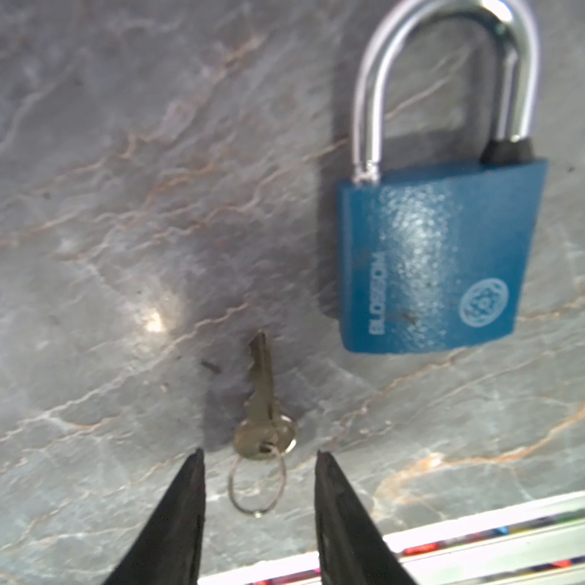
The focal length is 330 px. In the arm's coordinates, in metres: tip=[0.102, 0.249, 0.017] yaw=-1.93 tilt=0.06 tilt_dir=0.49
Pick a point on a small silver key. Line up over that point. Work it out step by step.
Small silver key: pixel (263, 400)
Going straight down, the gripper lands at: (257, 453)
Offset right in the picture ≈ 0.002 m
Offset up in the picture ≈ 0.019 m
Picture right, in the arm's axes = (cos(yaw), sin(yaw)) = (cos(-1.93), sin(-1.93)) = (-0.352, -0.936)
Picture up, in the arm's axes = (-sin(yaw), cos(yaw)) = (0.936, -0.352)
Move = offset right × picture right + offset up × picture up = 0.002 × (-0.352, -0.936) + 0.019 × (0.936, -0.352) = (0.017, -0.009) m
Goal = tip + move = (0.102, 0.249) + (0.017, -0.009) = (0.119, 0.240) m
Distance to move = √(0.017² + (-0.009)²) = 0.019 m
Lined up before moving (within 0.02 m)? 0.019 < 0.02, so yes
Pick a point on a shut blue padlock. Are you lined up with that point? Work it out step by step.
Shut blue padlock: pixel (441, 263)
Going straight down, the gripper lands at: (257, 453)
Offset right in the picture ≈ 0.036 m
Offset up in the picture ≈ 0.061 m
Picture right, in the arm's axes = (cos(yaw), sin(yaw)) = (cos(-1.93), sin(-1.93)) = (-0.352, -0.936)
Picture up, in the arm's axes = (-sin(yaw), cos(yaw)) = (0.936, -0.352)
Move = offset right × picture right + offset up × picture up = 0.036 × (-0.352, -0.936) + 0.061 × (0.936, -0.352) = (0.044, -0.055) m
Goal = tip + move = (0.102, 0.249) + (0.044, -0.055) = (0.146, 0.194) m
Distance to move = √(0.044² + (-0.055)²) = 0.070 m
Lined up (within 0.02 m)? 0.070 ≥ 0.02, so no
